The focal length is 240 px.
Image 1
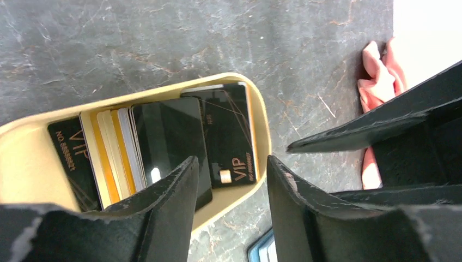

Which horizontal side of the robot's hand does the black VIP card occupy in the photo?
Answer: Left.
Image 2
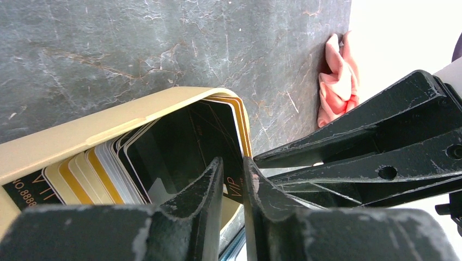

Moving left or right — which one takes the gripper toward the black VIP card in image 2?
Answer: Left.
